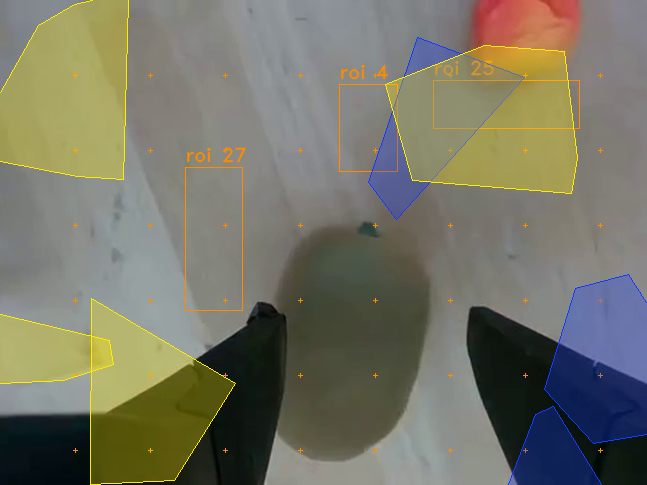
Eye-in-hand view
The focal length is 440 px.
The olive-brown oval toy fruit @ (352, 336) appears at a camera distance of 0.132 meters.
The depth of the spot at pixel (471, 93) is 0.132 meters.
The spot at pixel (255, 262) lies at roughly 0.153 meters from the camera.
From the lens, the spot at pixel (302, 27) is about 0.136 meters away.
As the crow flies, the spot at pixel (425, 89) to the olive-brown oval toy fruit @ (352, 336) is 0.079 meters.
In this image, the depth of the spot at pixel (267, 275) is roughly 0.154 meters.
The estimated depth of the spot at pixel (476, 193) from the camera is 0.137 meters.
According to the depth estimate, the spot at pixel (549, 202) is 0.134 meters from the camera.
